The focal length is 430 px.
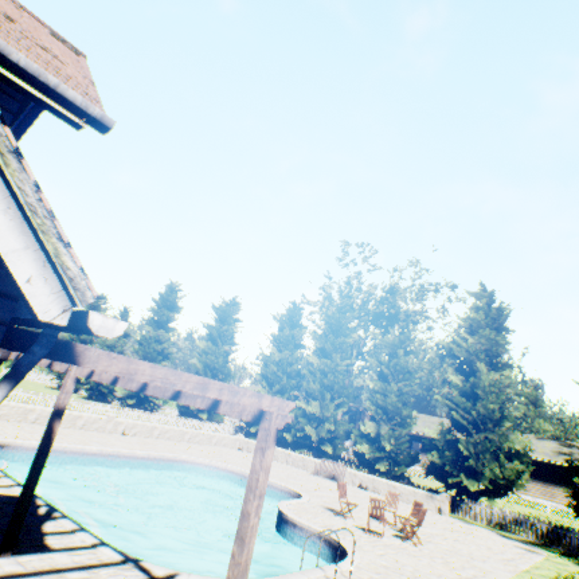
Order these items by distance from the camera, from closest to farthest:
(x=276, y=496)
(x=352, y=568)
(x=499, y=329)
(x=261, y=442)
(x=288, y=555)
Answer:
(x=261, y=442) → (x=352, y=568) → (x=288, y=555) → (x=276, y=496) → (x=499, y=329)

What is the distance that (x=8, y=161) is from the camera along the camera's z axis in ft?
7.65

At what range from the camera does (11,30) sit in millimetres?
4057

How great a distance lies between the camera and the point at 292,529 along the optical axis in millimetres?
14699

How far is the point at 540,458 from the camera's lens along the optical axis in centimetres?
4092

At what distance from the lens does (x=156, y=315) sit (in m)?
45.1

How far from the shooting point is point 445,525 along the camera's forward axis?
20.2m

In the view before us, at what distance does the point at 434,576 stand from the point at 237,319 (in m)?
30.7

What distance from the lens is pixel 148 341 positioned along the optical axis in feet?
144

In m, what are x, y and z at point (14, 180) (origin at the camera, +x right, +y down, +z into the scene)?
(-1.54, -0.62, 2.36)

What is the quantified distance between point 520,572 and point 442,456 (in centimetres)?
1090

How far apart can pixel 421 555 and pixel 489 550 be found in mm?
5100

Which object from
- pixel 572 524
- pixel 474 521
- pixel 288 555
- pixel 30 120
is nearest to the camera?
pixel 30 120

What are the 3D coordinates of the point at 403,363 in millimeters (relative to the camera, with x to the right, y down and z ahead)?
(7828, 4905, 30041)

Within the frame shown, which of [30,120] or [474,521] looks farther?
[474,521]

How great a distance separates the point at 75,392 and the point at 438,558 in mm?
51982

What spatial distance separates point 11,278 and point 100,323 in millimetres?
553

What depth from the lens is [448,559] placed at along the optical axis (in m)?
14.2

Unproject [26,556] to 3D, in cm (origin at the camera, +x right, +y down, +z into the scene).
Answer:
(-432, 434, 754)

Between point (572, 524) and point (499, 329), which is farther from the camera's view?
point (572, 524)

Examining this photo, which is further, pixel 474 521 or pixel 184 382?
pixel 474 521

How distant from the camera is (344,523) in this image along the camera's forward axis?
625 inches

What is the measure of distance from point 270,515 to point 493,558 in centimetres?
943
